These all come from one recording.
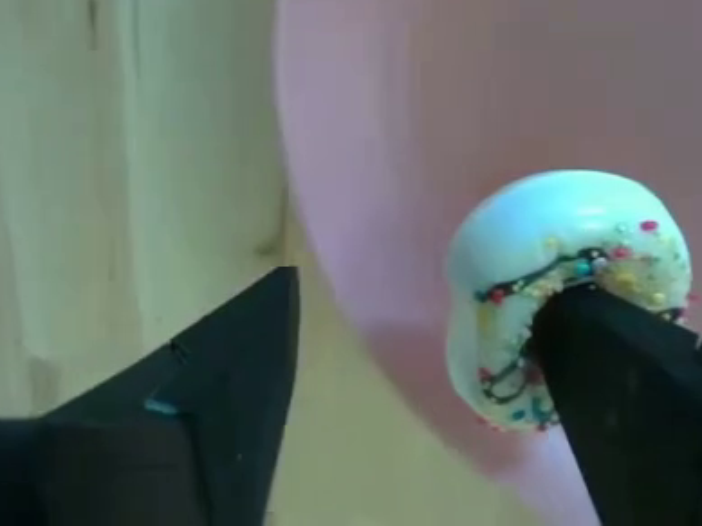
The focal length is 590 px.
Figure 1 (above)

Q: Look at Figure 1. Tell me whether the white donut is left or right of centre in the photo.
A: right
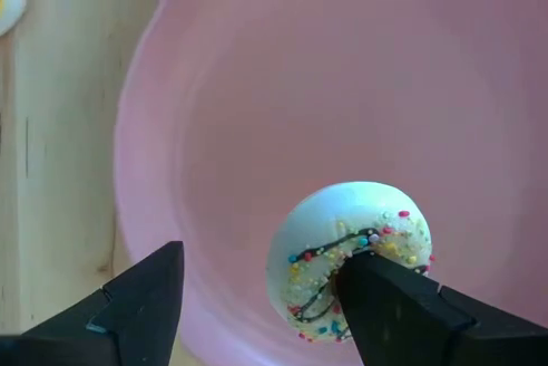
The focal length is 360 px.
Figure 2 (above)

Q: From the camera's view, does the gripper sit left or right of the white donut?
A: left
